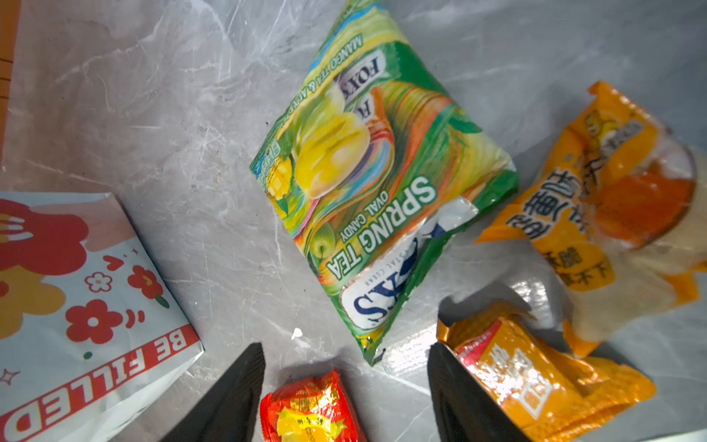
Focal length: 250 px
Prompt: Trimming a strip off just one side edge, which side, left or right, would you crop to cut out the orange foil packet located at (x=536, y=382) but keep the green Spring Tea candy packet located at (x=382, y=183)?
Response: right

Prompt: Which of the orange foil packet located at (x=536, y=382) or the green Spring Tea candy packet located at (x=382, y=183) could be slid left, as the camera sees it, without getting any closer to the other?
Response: the green Spring Tea candy packet

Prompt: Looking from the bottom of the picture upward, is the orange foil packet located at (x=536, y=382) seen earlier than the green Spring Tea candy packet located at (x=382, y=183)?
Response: yes

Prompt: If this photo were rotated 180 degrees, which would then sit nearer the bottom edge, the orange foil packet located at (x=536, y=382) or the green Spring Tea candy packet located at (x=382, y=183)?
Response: the green Spring Tea candy packet

